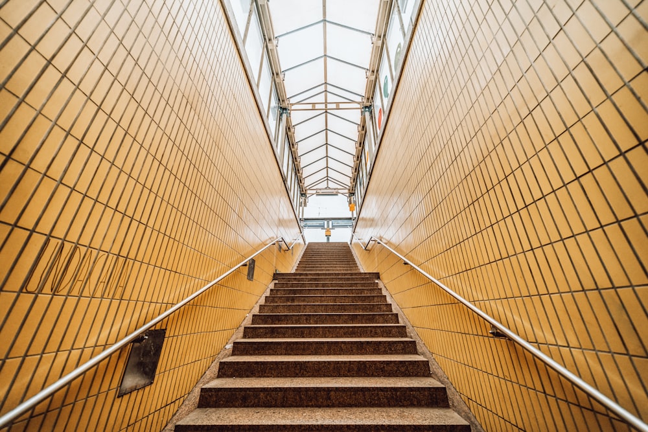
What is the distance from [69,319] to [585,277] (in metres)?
2.13

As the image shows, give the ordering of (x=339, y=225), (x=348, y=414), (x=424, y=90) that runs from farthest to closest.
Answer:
(x=339, y=225) → (x=424, y=90) → (x=348, y=414)

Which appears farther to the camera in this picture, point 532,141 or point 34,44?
point 532,141

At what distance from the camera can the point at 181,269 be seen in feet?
6.15

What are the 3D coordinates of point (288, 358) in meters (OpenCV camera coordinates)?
(-0.31, 1.26, 2.31)

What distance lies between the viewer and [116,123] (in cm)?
134

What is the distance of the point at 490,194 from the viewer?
157cm

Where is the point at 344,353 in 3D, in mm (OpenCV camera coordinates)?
(192, 1292, 2467)

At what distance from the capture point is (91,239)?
3.96ft

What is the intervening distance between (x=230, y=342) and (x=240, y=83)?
9.91 feet

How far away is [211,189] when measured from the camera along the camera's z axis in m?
2.35

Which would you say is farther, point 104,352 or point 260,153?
point 260,153

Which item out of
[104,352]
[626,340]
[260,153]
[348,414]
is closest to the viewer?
[626,340]

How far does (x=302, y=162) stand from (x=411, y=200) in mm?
6914

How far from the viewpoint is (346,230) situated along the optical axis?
13.6 metres

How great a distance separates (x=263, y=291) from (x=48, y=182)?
10.6 ft

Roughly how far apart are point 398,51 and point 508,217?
368 cm

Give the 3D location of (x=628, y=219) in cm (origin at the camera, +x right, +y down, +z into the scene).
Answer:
(104, 1, 89)

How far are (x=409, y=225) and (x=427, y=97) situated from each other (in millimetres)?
1380

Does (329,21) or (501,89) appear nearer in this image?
(501,89)

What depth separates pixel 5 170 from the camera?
904mm

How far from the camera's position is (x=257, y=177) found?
12.8 feet

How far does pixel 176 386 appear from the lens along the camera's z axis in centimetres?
183
